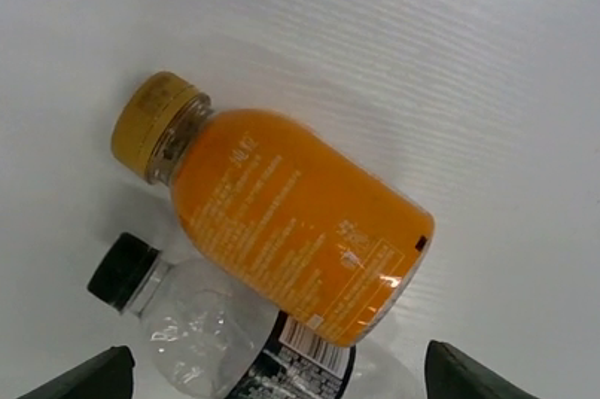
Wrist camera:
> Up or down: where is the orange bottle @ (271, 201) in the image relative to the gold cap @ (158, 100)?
down
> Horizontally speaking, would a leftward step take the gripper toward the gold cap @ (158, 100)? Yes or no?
Yes
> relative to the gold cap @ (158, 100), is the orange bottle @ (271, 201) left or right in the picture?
right
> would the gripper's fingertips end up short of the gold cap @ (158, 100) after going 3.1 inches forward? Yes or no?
Yes
